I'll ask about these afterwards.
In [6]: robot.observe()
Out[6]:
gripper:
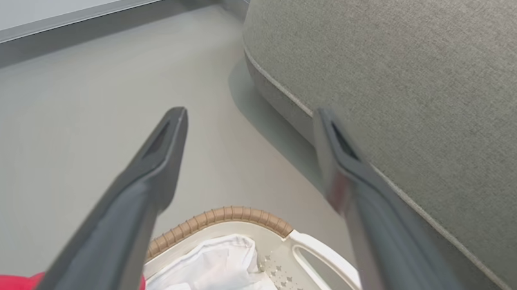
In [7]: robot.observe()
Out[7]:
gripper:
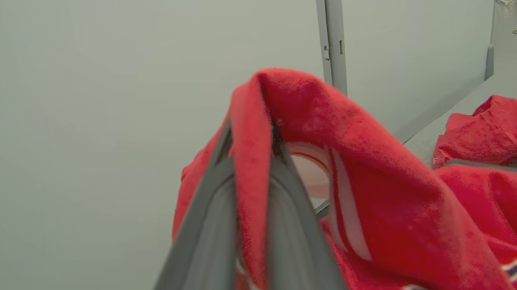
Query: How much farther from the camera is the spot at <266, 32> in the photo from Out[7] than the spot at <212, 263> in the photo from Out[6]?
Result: 0.324 metres.
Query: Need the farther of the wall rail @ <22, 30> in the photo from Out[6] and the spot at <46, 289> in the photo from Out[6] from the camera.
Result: The wall rail @ <22, 30> in the photo from Out[6].
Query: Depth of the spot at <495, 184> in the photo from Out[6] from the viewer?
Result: About 0.286 metres.
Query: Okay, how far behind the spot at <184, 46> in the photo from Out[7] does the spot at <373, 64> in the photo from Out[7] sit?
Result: About 0.344 metres.
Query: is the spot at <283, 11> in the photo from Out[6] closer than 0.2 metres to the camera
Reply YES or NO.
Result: NO.
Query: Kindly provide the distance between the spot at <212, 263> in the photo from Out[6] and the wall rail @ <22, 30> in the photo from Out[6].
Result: About 0.421 metres.
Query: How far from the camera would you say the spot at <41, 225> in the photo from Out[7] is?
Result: About 0.470 metres.
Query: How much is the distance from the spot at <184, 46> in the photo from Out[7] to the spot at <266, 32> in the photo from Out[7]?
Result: About 0.181 metres.
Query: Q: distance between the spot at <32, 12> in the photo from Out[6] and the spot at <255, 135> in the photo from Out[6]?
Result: About 0.376 metres.
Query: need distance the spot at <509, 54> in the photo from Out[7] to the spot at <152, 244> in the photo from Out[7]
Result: About 2.261 metres.
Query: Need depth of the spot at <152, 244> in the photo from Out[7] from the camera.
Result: About 0.604 metres.
